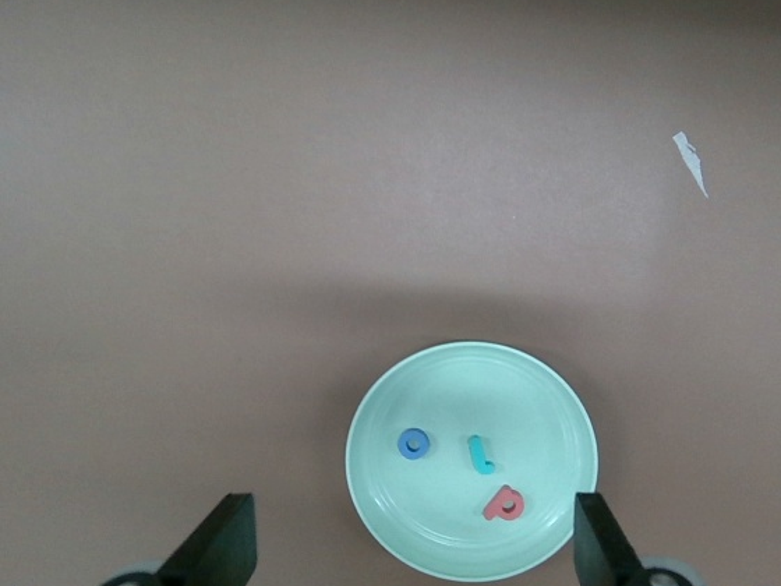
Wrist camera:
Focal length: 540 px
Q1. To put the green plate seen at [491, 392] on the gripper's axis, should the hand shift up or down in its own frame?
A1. Down

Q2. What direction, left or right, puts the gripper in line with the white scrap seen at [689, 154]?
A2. Right

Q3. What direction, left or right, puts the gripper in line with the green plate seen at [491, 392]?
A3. Right

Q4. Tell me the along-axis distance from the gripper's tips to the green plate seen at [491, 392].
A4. 27.1 cm

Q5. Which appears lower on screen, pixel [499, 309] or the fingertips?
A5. The fingertips

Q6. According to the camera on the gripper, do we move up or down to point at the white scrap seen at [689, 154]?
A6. Up

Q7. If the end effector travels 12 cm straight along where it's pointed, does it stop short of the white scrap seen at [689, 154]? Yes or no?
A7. Yes

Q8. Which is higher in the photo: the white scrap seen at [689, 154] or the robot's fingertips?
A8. The white scrap seen at [689, 154]

